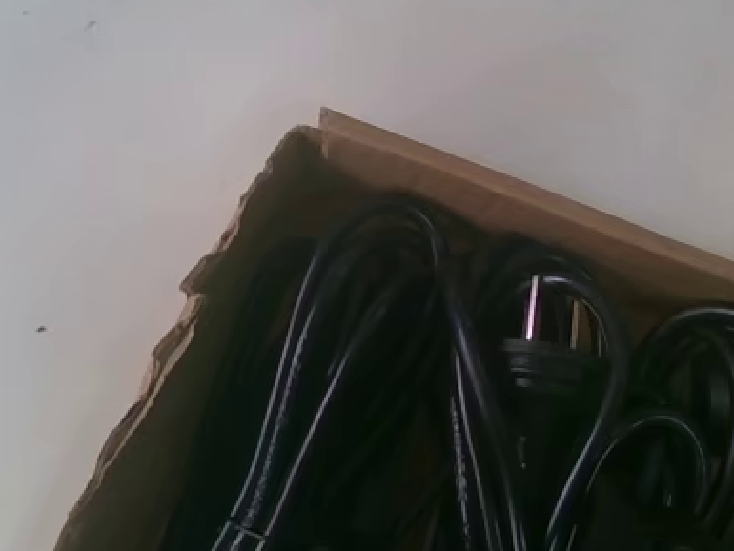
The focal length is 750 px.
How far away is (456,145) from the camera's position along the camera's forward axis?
0.275 meters

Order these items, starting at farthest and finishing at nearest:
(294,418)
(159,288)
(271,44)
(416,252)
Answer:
(271,44) → (159,288) → (416,252) → (294,418)

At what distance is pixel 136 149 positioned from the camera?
262 mm

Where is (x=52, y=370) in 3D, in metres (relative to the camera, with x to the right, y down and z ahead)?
(-0.096, 0.029, 0.243)

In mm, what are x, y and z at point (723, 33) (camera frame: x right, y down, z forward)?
(153, -104, 301)

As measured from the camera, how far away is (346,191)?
24.1cm

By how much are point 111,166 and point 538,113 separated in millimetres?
155

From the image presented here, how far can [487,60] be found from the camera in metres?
0.284

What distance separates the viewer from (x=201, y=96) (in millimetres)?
268

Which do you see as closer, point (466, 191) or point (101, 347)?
point (466, 191)

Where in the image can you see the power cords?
[490,428]

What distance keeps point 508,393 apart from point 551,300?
1.44 inches

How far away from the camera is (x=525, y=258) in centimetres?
21.5

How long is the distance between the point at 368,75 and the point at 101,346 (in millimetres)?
131

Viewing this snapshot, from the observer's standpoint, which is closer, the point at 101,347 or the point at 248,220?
the point at 248,220

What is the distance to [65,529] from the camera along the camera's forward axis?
0.619 feet

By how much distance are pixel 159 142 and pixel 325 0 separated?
0.082 metres

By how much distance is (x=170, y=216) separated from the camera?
258mm
